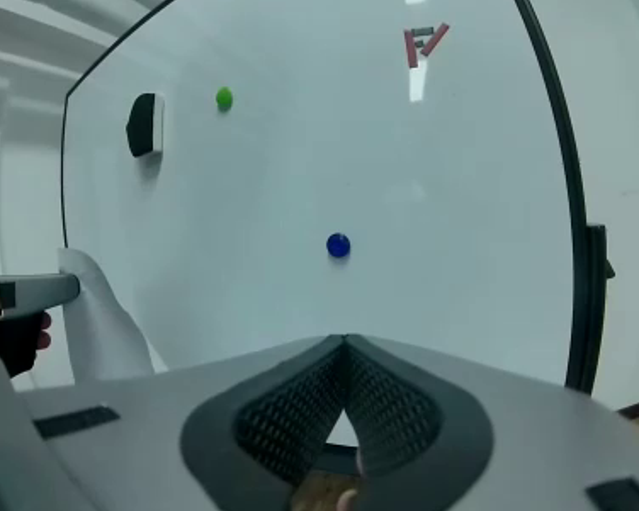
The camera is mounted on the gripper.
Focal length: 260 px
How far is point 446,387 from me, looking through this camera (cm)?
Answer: 6.7 cm.
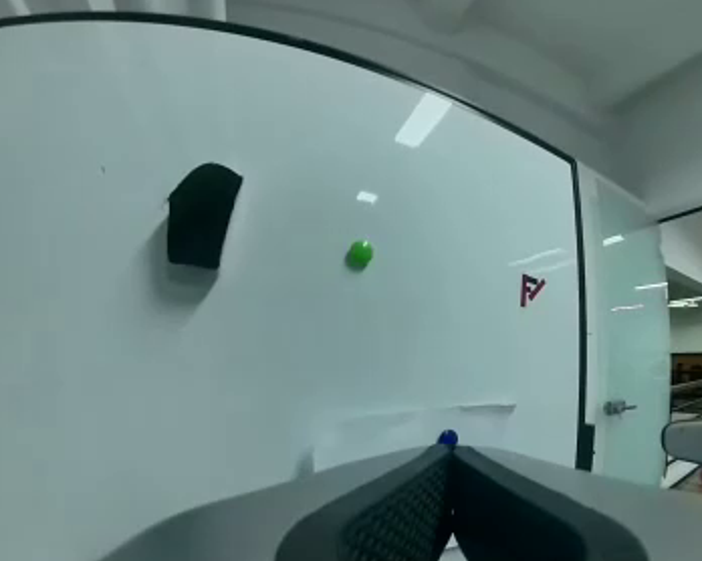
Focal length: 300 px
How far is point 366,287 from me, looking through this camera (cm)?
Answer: 38.7 cm.
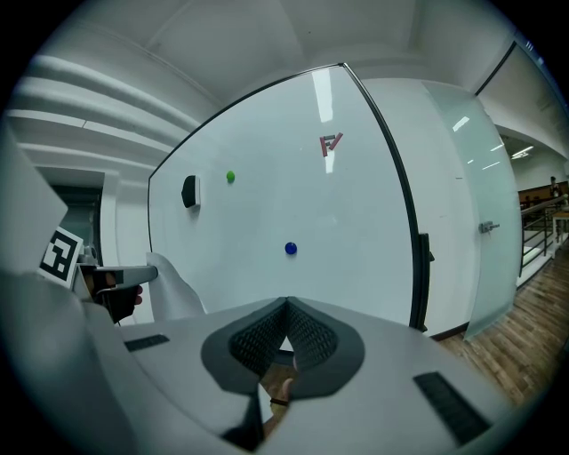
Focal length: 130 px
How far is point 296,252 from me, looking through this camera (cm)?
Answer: 32.0 cm.
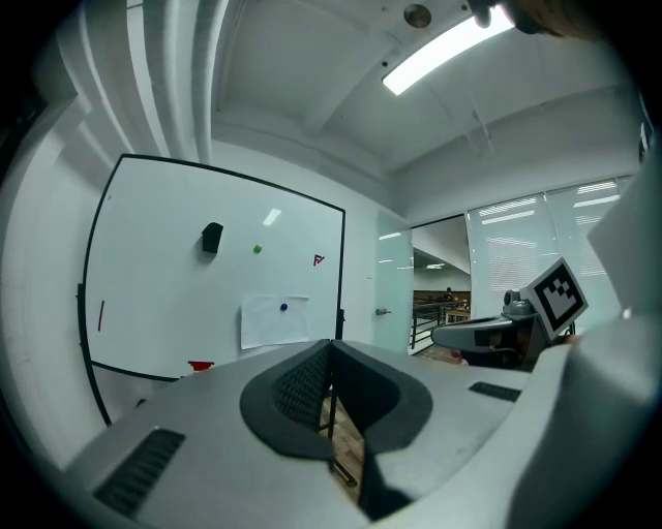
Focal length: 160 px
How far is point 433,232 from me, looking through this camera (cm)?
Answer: 284.7 cm.
